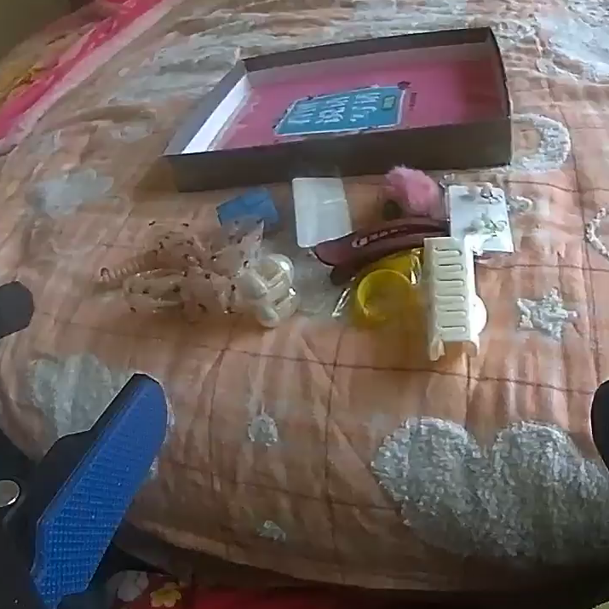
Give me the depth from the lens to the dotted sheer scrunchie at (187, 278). From the lens, the dotted sheer scrunchie at (187, 278) is about 329 millimeters away.
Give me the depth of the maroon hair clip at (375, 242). From the lens, the maroon hair clip at (375, 242) is about 338 millimeters away.
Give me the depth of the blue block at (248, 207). From the lens, the blue block at (248, 207) is about 380 millimeters away.
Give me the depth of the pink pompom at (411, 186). From the lens, the pink pompom at (411, 186) is about 359 millimeters away.
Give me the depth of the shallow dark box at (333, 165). From the lens, the shallow dark box at (333, 165) is about 414 millimeters away.
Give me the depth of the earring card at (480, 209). From the lens, the earring card at (480, 209) is about 348 millimeters away.
